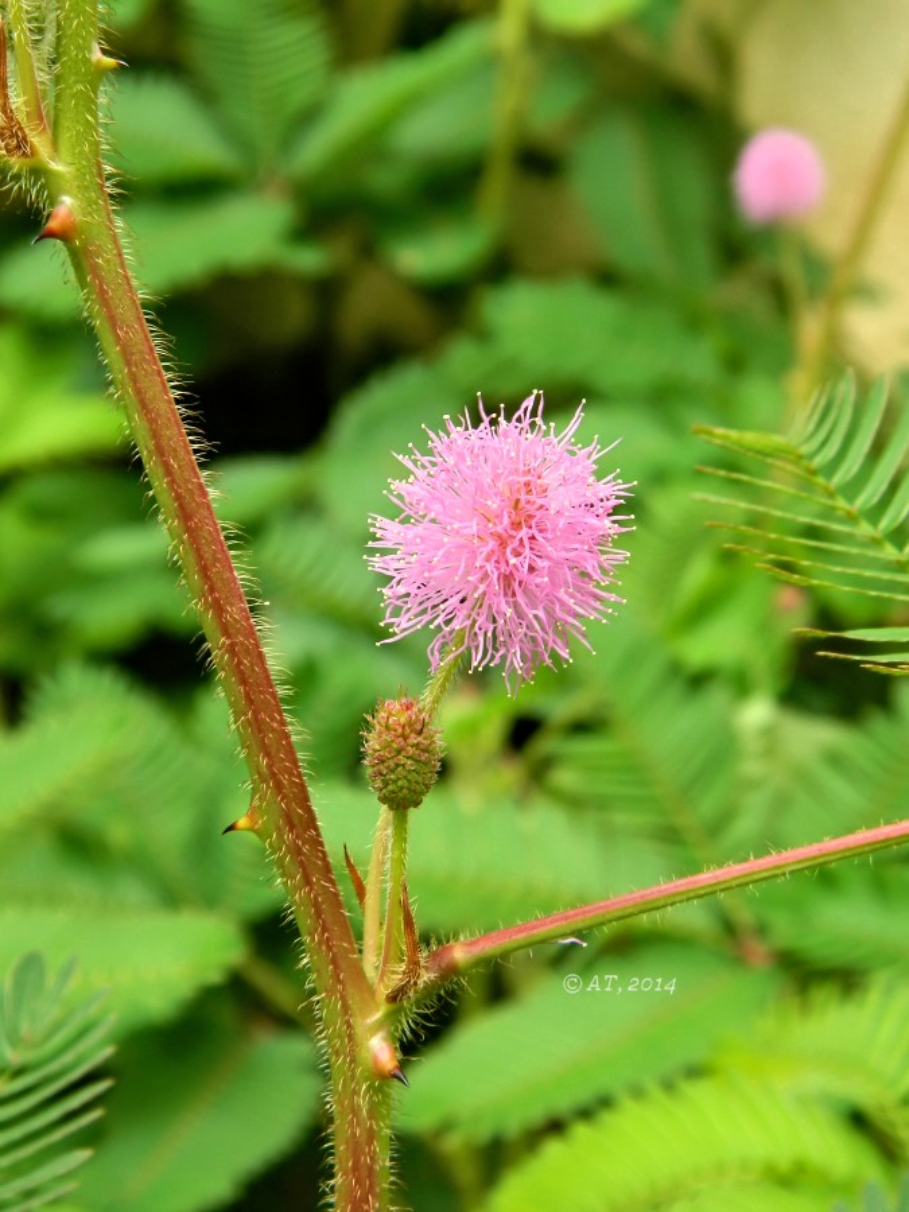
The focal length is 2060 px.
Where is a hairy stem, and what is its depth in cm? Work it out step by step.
Position in the image: (376, 894)
Edges: (368, 977), (384, 808)
Size in pixels = √((384 − 368)² + (977 − 808)²) = 170 px
Real size ≈ 1.1 cm
Depth = focal length × real size / size in pixels = 2060 × 1.1 / 170 = 13.3 cm
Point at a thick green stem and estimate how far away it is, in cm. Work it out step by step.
Position in the image: (218, 622)
Edges: (65, 0), (380, 1204)
Size in pixels = √((380 − 65)² + (1204 − 0)²) = 1245 px
Real size ≈ 7.9 cm
Depth = focal length × real size / size in pixels = 2060 × 7.9 / 1245 = 13.1 cm
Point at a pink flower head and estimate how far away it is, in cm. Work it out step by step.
Position in the image: (501, 540)
Edges: (434, 669), (542, 395)
Size in pixels = √((542 − 434)² + (669 − 395)²) = 295 px
Real size ≈ 1.9 cm
Depth = focal length × real size / size in pixels = 2060 × 1.9 / 295 = 13.3 cm
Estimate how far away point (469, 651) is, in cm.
13.5
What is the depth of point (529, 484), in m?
0.135
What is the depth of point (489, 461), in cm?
13.6
